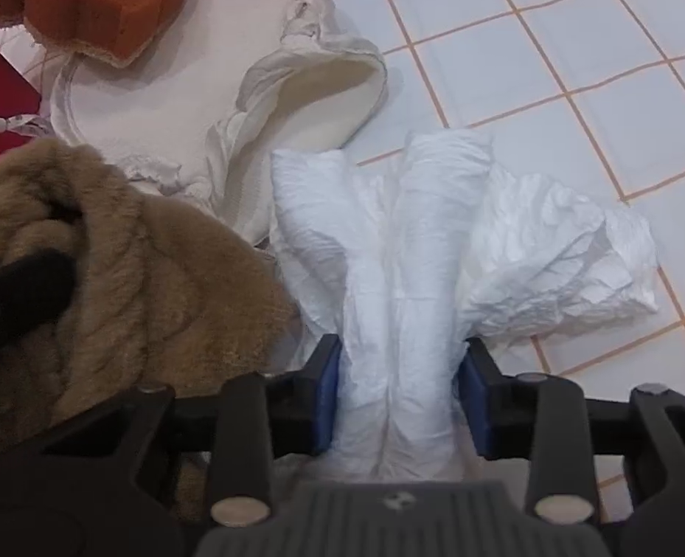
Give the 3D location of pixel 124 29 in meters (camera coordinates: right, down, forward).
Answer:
(-0.095, -0.102, 0.206)

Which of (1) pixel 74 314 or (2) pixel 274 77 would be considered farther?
(2) pixel 274 77

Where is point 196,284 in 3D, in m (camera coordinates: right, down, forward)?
(-0.042, 0.002, 0.156)

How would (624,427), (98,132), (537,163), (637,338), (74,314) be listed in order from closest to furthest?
(624,427), (74,314), (637,338), (537,163), (98,132)

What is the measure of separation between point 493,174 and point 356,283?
0.045 meters

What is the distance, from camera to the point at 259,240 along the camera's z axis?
199 mm

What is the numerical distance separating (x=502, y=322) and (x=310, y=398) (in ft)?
0.181

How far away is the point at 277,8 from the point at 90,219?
5.99 inches

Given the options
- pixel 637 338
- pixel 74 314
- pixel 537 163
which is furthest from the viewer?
pixel 537 163

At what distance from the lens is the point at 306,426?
95mm

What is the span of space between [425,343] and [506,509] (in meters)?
0.064

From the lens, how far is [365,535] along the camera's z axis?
55 millimetres

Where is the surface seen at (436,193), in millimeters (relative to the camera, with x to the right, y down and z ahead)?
(23, -20, 131)

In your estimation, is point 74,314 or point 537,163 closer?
point 74,314

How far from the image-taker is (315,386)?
0.103 meters

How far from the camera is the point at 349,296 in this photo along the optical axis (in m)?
0.131

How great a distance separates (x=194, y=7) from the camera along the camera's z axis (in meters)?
0.252

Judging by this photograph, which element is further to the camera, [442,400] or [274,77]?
[274,77]

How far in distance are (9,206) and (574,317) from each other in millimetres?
158

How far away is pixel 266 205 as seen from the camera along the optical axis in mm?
204

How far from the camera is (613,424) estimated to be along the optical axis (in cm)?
8.3

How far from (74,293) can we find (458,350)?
10.2cm

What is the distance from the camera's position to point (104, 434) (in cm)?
8.3
